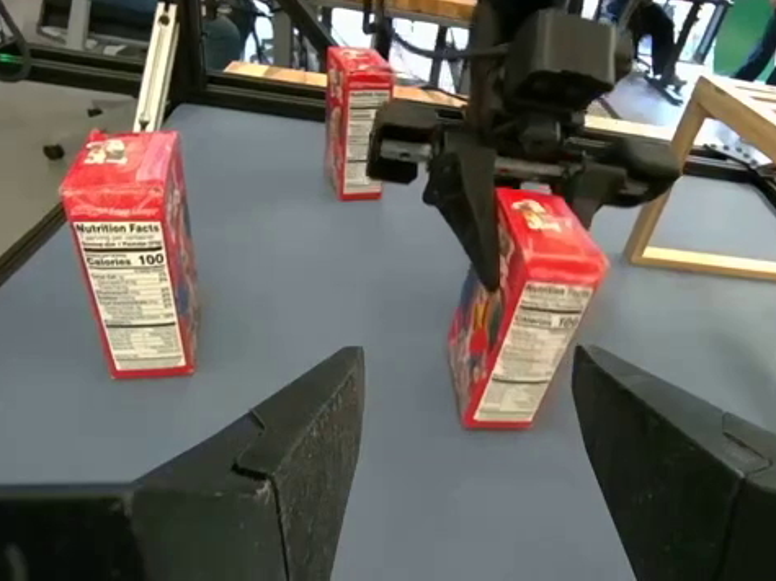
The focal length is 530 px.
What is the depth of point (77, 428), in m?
0.274
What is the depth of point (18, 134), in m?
2.227
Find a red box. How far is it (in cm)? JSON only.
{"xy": [360, 88], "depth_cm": 43.9}
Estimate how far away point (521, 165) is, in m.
0.315
